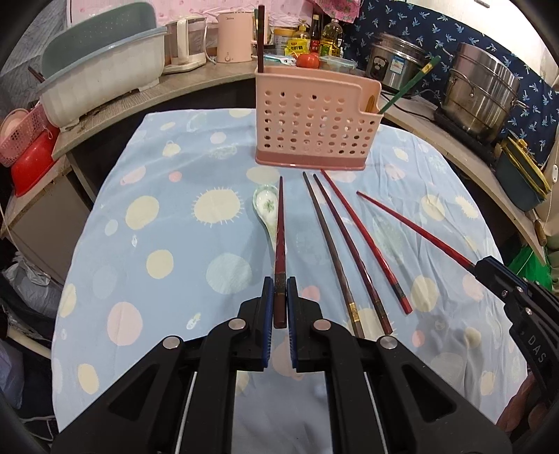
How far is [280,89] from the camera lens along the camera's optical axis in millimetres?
231

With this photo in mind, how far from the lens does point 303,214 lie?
10.61 inches

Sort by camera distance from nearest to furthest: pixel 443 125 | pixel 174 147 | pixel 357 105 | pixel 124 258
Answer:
1. pixel 124 258
2. pixel 357 105
3. pixel 174 147
4. pixel 443 125

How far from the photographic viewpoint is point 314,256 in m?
0.23

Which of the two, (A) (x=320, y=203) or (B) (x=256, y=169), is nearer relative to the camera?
(A) (x=320, y=203)

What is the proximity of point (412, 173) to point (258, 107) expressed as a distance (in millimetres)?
299

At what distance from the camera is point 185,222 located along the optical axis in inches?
9.77

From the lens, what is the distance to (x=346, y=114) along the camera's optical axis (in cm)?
25.5

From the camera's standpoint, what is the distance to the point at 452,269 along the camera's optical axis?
0.23 metres

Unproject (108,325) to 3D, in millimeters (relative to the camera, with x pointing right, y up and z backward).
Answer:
(-182, -104, -155)

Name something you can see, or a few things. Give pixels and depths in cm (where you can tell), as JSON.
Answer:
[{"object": "pink perforated plastic utensil holder", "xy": [314, 122], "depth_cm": 26.8}, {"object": "dark red lacquered chopstick", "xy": [280, 244]}, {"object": "blue spotted tablecloth", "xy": [157, 226], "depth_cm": 23.9}, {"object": "white ceramic spoon", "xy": [265, 209], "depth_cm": 26.6}]

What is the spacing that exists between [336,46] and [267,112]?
36.94 inches

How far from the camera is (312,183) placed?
0.31m

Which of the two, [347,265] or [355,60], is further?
[355,60]

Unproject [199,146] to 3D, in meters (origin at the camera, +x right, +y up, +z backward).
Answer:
(-0.140, 0.140, -0.339)

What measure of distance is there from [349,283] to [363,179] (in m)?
0.18

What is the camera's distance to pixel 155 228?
0.778 feet

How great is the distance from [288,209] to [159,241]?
165 millimetres
